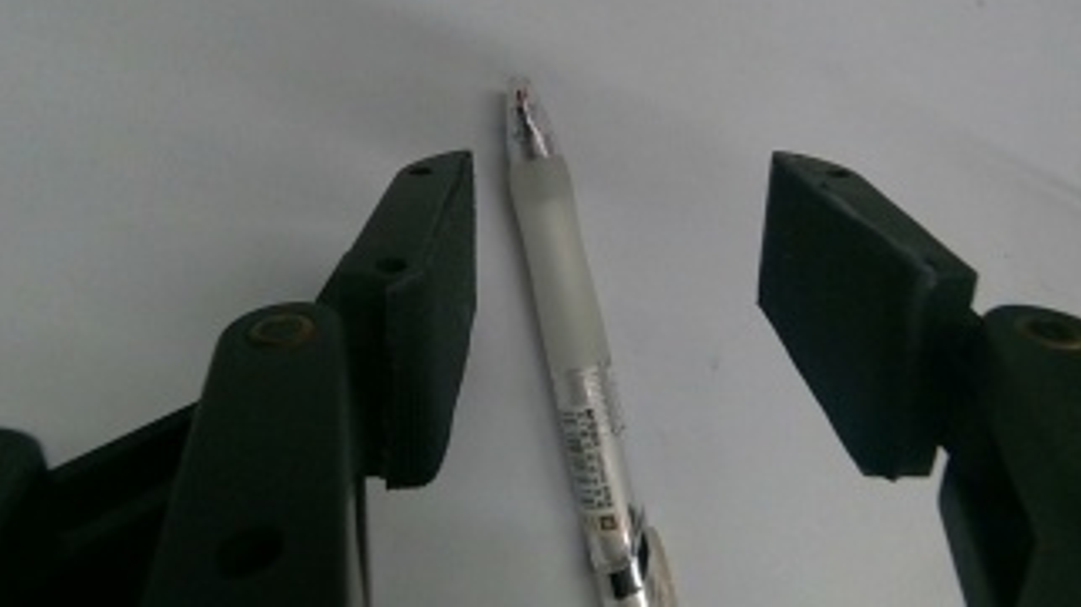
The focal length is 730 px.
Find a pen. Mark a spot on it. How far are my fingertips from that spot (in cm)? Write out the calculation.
Where the fingertips would meet: at (635, 217), depth ~ 11.2 cm
Pen: at (579, 357), depth ~ 13.4 cm
Forward = object depth - fingertip depth = 13.4 - 11.2 = 2.2 cm
Right of the fingertips ~ -0.8 cm
Down from the fingertips ~ 2.6 cm
Straight-line distance = sqrt(forward**2 + right**2 + down**2) = sqrt(2.2**2 + (-0.8)**2 + 2.6**2) = 3.5 cm
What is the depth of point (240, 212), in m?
0.120
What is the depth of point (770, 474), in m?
0.163
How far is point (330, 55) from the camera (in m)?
0.128
